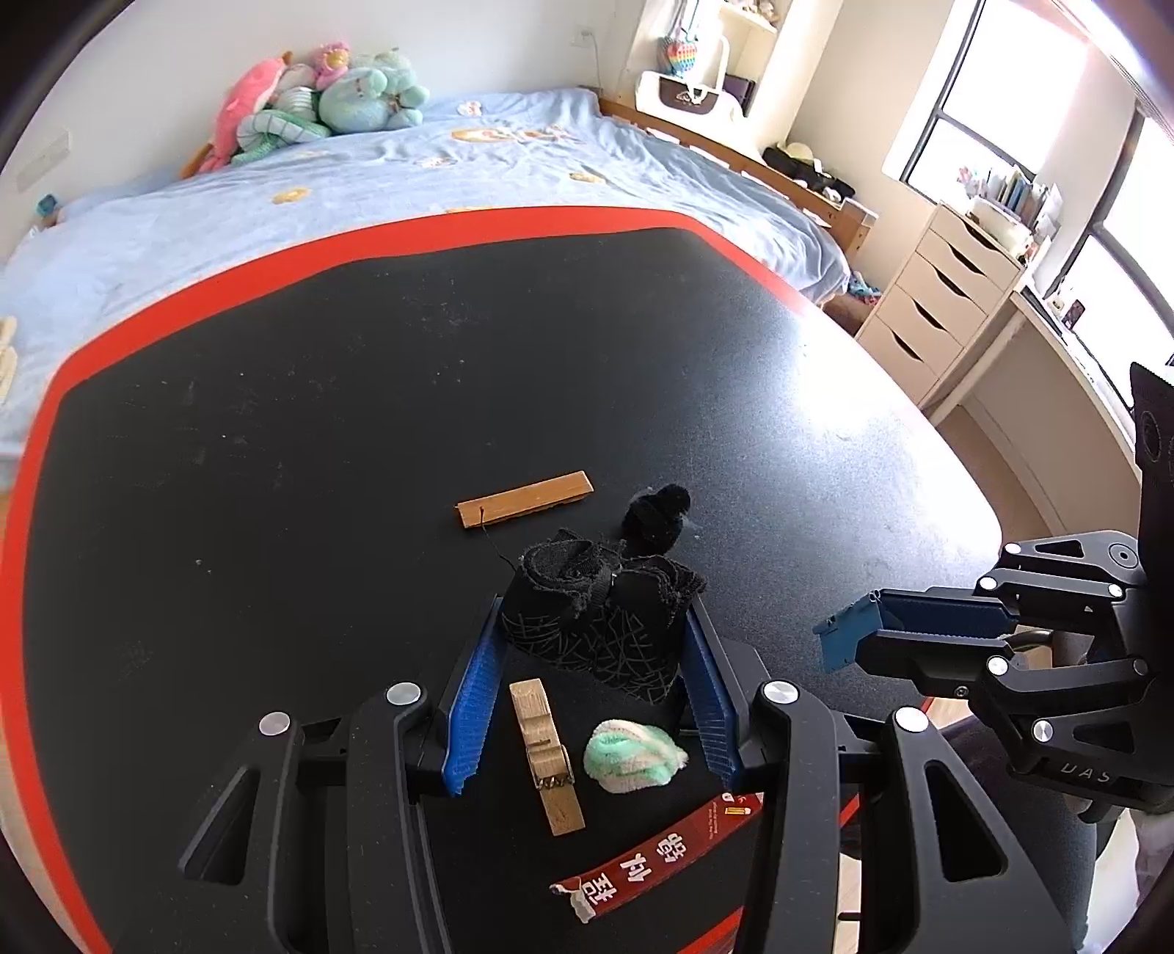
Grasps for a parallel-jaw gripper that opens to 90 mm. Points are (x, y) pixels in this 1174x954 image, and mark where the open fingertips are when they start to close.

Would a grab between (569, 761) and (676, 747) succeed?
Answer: No

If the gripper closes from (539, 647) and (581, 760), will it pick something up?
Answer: No

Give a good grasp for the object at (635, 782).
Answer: [[627, 694], [643, 814]]

